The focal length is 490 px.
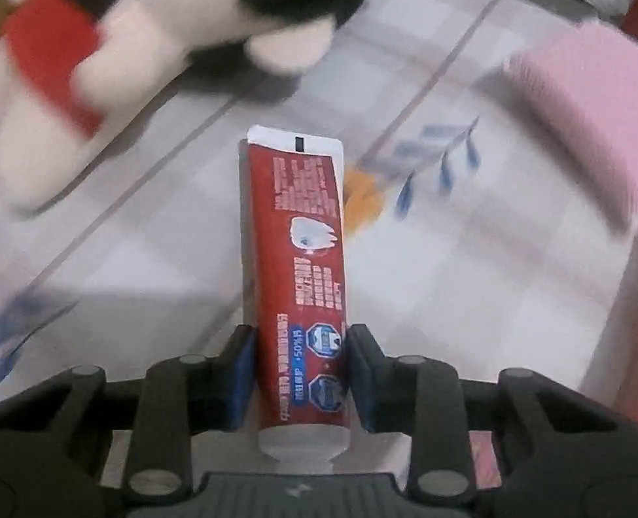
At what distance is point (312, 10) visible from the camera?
0.608ft

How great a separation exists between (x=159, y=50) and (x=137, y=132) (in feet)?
0.18

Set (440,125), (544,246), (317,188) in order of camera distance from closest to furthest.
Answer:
(317,188) → (544,246) → (440,125)

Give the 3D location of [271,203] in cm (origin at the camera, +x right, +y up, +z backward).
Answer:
(-1.5, 1.7, -15.0)

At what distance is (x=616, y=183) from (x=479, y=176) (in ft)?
0.22

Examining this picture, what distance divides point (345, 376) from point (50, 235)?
0.476ft

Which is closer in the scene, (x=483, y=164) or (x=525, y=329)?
(x=525, y=329)

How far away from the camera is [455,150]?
0.708 ft

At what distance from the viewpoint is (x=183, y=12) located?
0.553 ft

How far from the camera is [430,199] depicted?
0.668 feet

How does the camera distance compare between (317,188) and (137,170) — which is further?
(137,170)

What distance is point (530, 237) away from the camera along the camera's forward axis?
0.638 feet

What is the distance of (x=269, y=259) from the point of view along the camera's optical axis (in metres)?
0.14

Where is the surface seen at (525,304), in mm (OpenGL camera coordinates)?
(81, -18, -181)

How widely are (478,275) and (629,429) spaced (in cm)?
12.3

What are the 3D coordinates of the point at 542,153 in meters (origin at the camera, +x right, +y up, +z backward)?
(0.108, 0.050, -0.215)

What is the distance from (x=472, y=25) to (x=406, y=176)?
12.4 cm

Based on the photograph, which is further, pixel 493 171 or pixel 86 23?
pixel 493 171

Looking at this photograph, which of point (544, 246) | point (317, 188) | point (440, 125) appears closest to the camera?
point (317, 188)

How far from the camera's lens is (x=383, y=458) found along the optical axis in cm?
14.6

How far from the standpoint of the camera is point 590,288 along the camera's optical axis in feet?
0.60

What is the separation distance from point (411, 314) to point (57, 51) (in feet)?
0.56

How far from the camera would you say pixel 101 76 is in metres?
0.16
